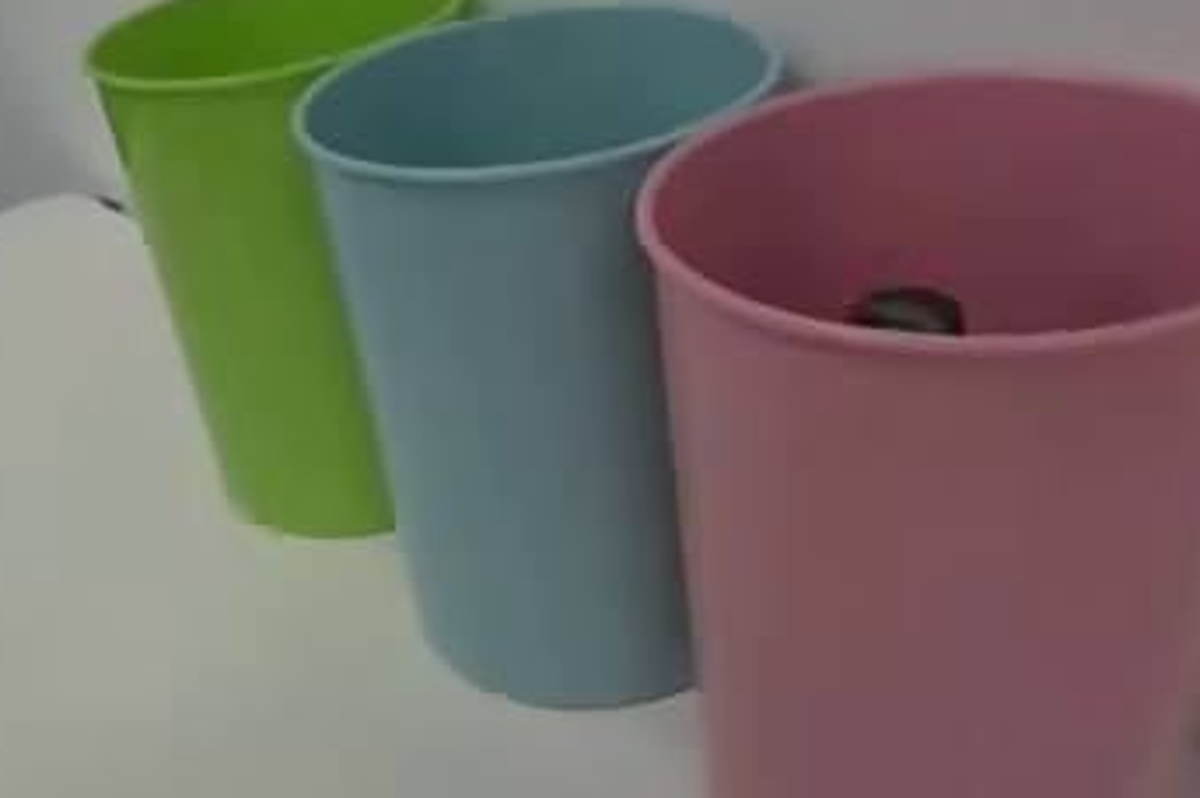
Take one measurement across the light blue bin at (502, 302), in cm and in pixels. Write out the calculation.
True size ≈ 25.8 cm
Opposite edges: (454, 667), (549, 12)
Apparent size = √((549 − 454)² + (667 − 12)²) = 662 px
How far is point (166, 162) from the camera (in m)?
0.55
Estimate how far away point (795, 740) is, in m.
0.39
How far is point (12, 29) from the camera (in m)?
1.06
